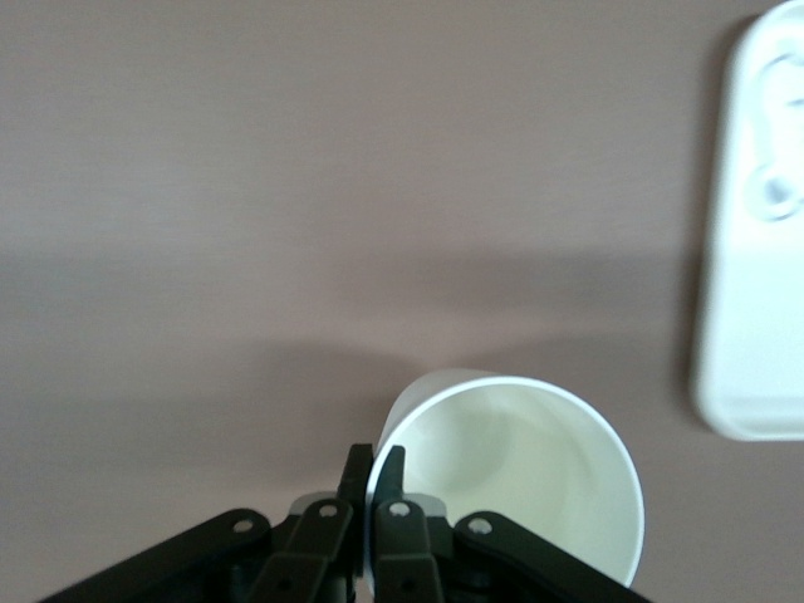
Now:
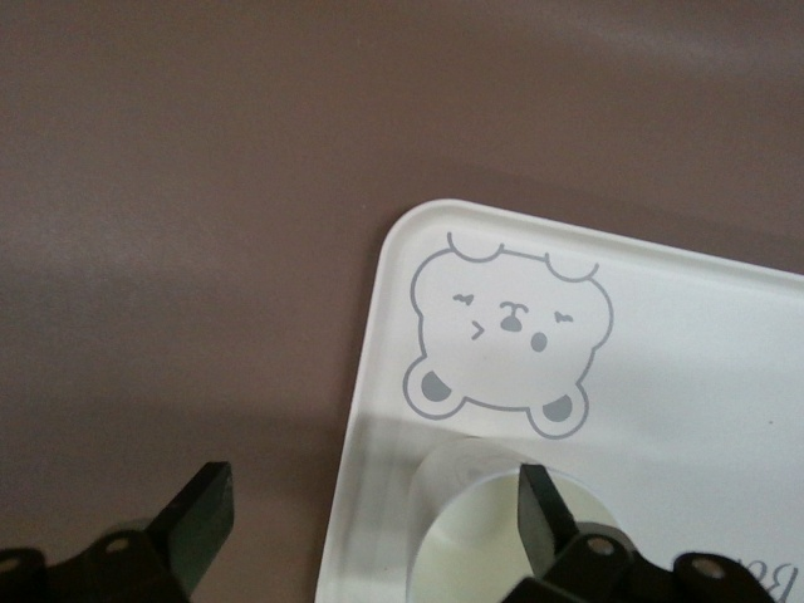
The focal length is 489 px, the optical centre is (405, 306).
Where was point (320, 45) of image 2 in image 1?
out of view
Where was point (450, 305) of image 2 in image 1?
[785, 113]
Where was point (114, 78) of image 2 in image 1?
out of view
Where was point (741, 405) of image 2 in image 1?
out of view
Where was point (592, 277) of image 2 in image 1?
out of view
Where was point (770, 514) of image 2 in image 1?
out of view
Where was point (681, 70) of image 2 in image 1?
out of view
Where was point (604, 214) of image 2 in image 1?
out of view
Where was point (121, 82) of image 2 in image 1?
out of view
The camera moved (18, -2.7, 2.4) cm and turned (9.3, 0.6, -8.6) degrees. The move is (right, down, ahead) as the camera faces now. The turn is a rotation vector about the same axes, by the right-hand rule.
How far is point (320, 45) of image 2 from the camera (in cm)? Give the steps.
Same point in image 1: out of view, so can't triangulate
Depth by eye ≈ 23.7 cm
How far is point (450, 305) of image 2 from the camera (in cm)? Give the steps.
Same point in image 1: (785, 113)
Lens distortion: small
Corrected for the turn = (785, 113) rotated by (-9.3, -0.6, 8.6) degrees = (780, 255)
Shift in x = 780 − 450 = 330 px
Pixels from centre = 780 − 405 = 375 px
Depth = (focal length × move right − pixels from centre × move ahead) ÷ shift = (489 × 18 − 375 × 2.4) ÷ 330 = (8802 − 900) ÷ 330 = 7902 ÷ 330 = 23.9 cm
